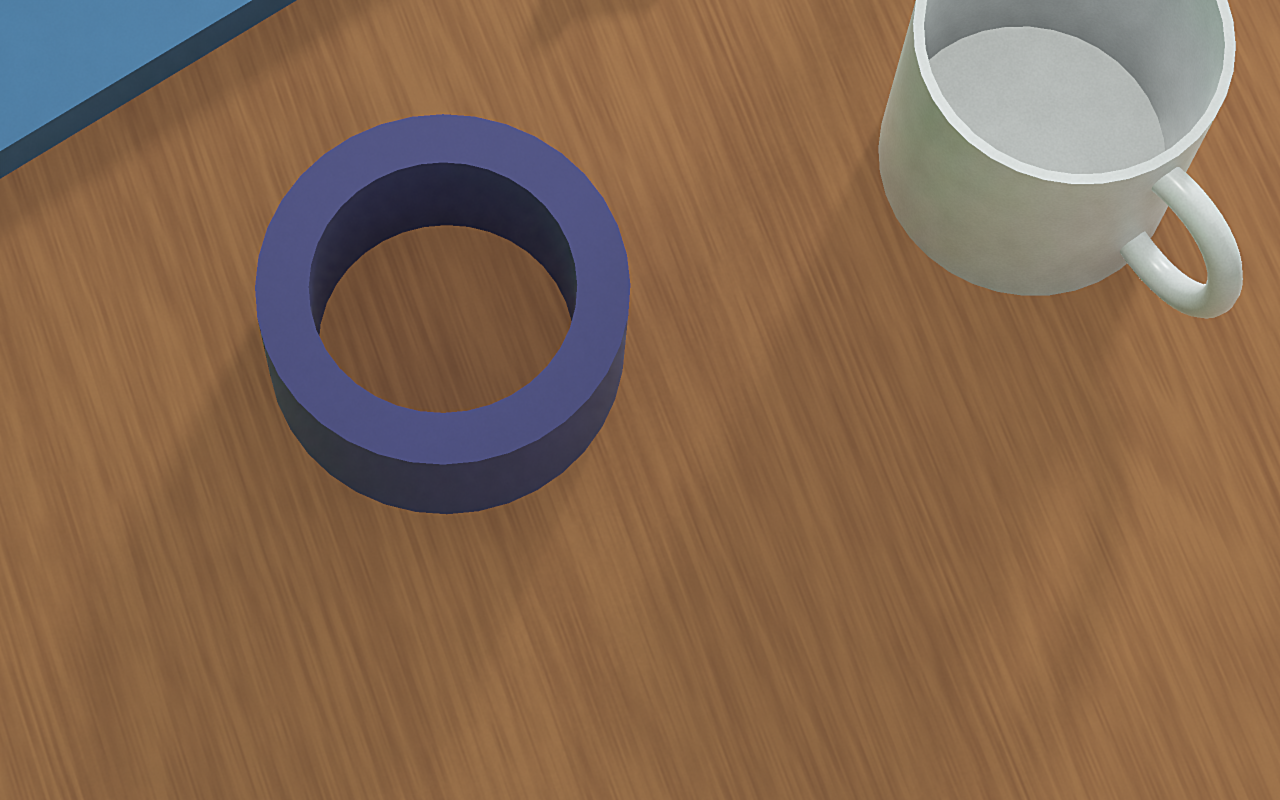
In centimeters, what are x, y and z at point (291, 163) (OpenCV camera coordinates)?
(-10.6, -7.2, 93.9)

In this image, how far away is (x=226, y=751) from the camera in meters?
0.88

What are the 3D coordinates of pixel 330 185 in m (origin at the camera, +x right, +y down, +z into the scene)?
(-0.089, -0.061, 0.885)

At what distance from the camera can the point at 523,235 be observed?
922 millimetres

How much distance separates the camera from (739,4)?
3.157 feet

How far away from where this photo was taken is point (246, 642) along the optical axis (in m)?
0.89

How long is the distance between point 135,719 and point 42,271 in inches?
5.54

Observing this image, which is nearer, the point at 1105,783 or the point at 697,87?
the point at 1105,783

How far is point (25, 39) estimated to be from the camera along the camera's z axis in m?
0.93

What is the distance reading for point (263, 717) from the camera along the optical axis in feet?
2.90

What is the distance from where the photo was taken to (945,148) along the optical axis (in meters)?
0.87

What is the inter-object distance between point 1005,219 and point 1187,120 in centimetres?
7.2

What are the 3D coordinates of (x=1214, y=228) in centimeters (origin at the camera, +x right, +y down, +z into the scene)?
(16.0, -4.8, 86.3)

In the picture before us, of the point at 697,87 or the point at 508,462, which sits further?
the point at 697,87

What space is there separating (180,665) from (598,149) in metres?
0.20

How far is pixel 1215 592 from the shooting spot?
35.70 inches

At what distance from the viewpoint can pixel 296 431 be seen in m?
0.90

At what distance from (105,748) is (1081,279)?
12.53 inches

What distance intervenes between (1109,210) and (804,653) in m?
0.15
